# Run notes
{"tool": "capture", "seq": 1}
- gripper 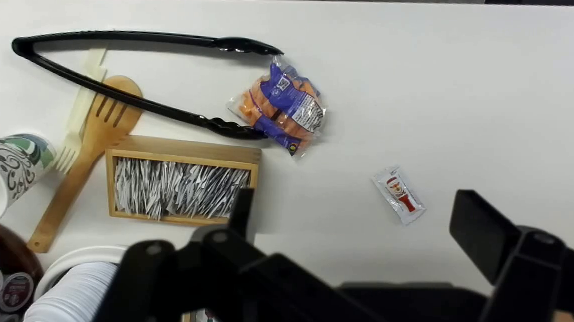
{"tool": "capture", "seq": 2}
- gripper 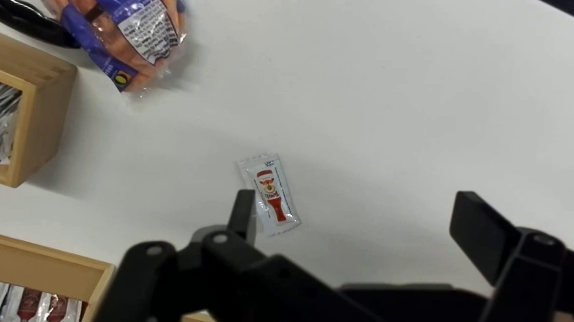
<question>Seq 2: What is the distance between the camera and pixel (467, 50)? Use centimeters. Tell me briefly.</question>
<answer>I'd estimate 31.1 cm.</answer>
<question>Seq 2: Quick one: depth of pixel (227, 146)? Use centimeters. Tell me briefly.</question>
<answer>Its depth is about 33.9 cm.</answer>
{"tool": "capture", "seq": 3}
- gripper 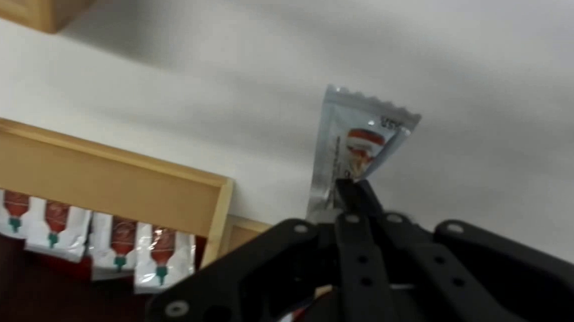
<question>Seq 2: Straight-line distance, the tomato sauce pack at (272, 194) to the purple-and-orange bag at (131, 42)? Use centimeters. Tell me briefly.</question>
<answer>Approximately 18.3 cm.</answer>
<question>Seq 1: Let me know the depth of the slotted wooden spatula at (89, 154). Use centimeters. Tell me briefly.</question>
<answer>It's 47.5 cm away.</answer>
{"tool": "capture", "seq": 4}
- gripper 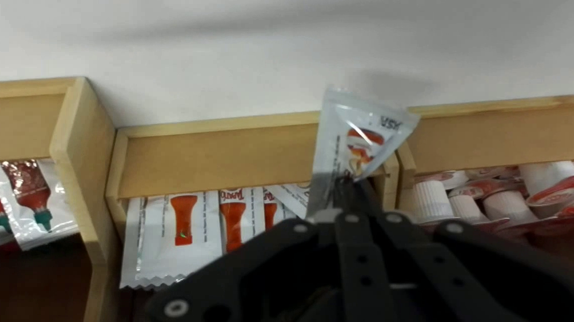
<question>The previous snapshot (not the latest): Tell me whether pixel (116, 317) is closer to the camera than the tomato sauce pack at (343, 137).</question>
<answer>no</answer>
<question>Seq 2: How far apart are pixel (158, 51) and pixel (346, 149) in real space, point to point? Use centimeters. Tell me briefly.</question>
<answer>Straight line: 18.4 cm.</answer>
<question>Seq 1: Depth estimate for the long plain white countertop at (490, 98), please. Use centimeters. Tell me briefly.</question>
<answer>I'd estimate 46.4 cm.</answer>
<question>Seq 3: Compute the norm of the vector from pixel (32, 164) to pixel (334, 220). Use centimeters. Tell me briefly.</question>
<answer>Estimated: 19.7 cm.</answer>
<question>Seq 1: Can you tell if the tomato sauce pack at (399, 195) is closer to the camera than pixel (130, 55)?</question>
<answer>no</answer>
